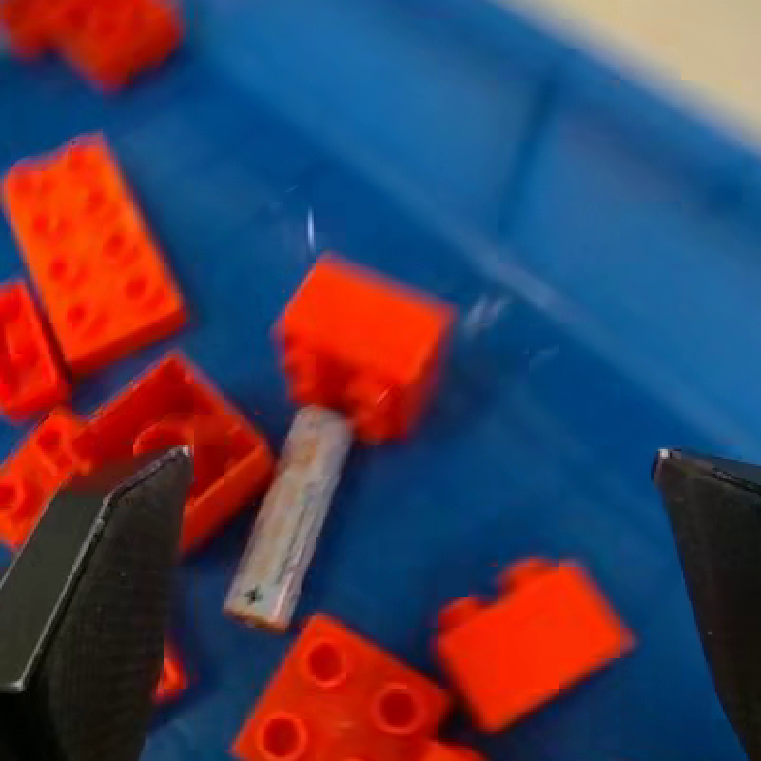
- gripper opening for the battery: 0.5 inches
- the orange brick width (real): 1.5 inches
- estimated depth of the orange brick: 6.1 inches
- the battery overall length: 1.9 inches
